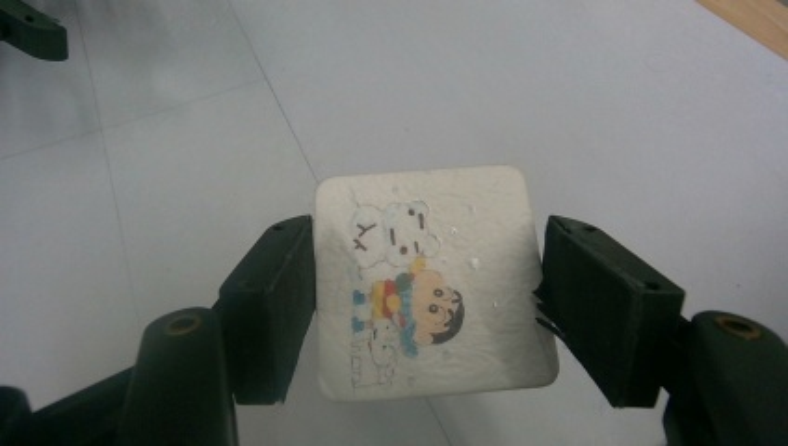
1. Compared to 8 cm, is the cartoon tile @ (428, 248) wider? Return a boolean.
False
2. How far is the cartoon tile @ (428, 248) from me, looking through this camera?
About 8.7 cm.
